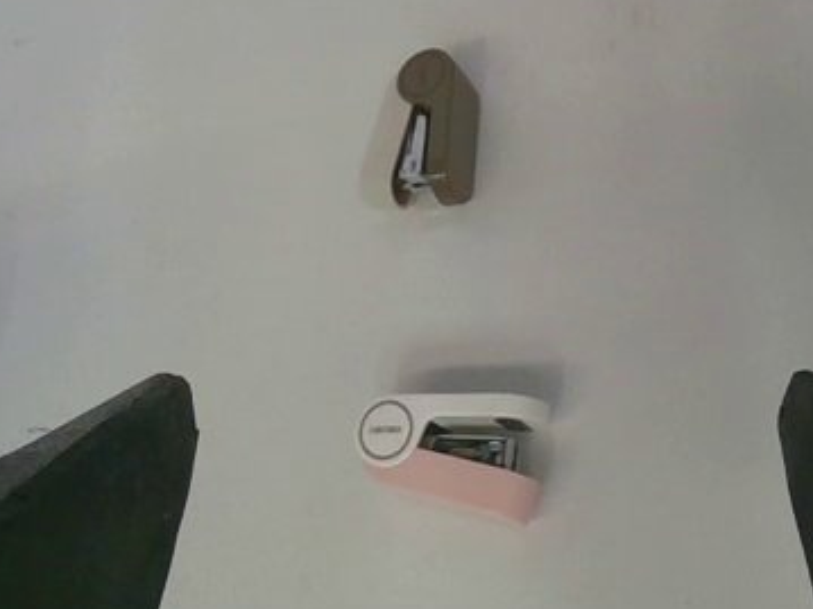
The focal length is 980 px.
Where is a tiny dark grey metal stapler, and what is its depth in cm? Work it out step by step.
Position in the image: (431, 170)
Endpoints: (405, 127), (477, 132)
Size in pixels = √((477 - 405)² + (132 - 127)²) = 72 px
Real size ≈ 2.9 cm
Depth = focal length × real size / size in pixels = 980 × 2.9 / 72 = 39.5 cm
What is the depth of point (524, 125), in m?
0.398
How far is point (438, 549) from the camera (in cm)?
33.9
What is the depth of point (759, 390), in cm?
31.9
